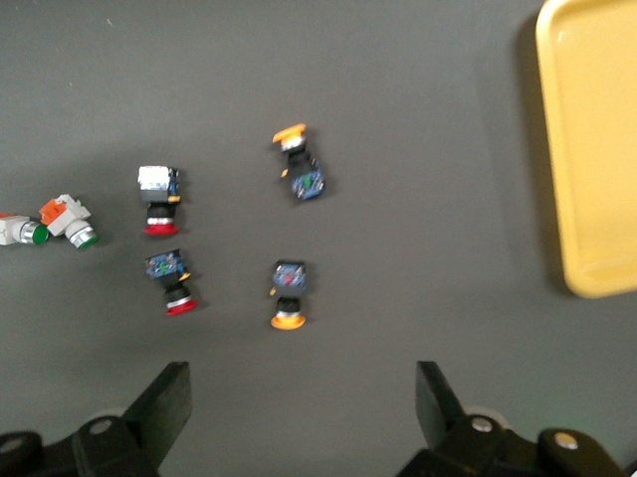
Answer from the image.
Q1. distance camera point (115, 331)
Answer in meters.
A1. 0.504 meters

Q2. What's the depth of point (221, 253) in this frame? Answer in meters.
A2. 0.479 meters

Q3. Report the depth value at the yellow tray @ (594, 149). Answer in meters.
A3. 0.433 meters

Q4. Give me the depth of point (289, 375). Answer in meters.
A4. 0.507 meters

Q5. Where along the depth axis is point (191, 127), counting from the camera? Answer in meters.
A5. 0.452 meters

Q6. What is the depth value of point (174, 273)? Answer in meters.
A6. 0.457 meters

